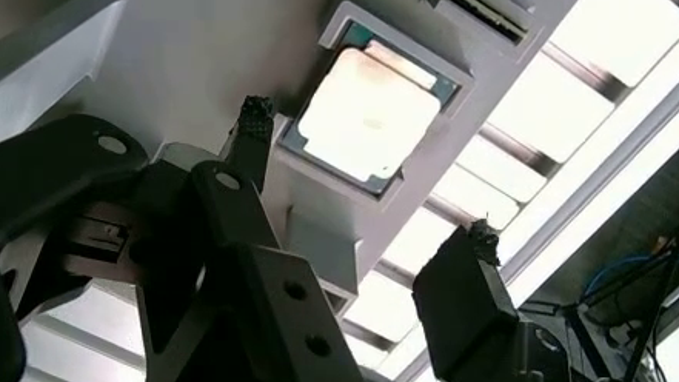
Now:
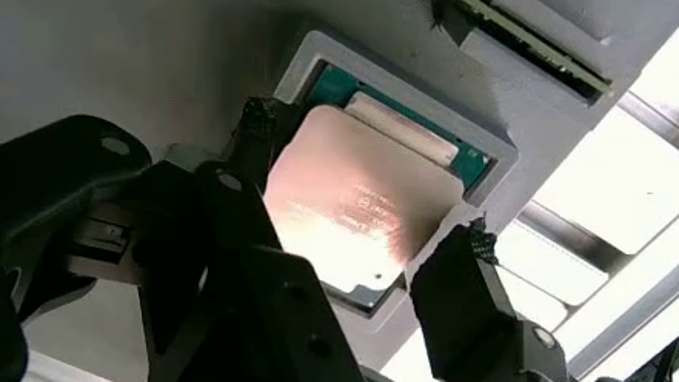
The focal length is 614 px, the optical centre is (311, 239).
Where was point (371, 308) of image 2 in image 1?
[380, 194]
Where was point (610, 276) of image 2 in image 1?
[548, 179]
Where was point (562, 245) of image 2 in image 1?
[514, 158]
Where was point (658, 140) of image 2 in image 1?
[575, 80]
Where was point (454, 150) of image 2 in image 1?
[434, 79]
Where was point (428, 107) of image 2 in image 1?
[417, 50]
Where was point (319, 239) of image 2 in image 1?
[345, 141]
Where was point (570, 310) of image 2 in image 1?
[520, 207]
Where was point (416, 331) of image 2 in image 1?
[411, 222]
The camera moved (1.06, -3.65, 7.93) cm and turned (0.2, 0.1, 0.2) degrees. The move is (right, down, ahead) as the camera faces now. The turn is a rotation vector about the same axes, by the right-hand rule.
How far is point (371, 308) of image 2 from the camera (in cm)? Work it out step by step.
In image 1: (380, 194)
Lens distortion: small
Corrected for the turn = (380, 194) rotated by (-0.2, -0.1, -0.2) degrees = (379, 196)
Disparity in y = 196 - 308 = -112 px
Pixels from centre = 196 - 239 = -43 px
Depth = (focal length * move down - pixels from centre * move ahead) / disparity = (614 * (-3.65) - (-43) * 7.93) / (-112) = (-2241.1 - (-340.99)) / (-112) = -1900.11 / (-112) = 17.0 cm
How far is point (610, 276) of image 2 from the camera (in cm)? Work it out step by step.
In image 1: (548, 179)
Lens distortion: small
Corrected for the turn = (548, 179) rotated by (-0.2, -0.1, -0.2) degrees = (546, 180)
Disparity in y = 180 - 276 = -96 px
Pixels from centre = 180 - 239 = -59 px
Depth = (focal length * move down - pixels from centre * move ahead) / disparity = (614 * (-3.65) - (-59) * 7.93) / (-96) = (-2241.1 - (-467.87)) / (-96) = -1773.23 / (-96) = 18.5 cm
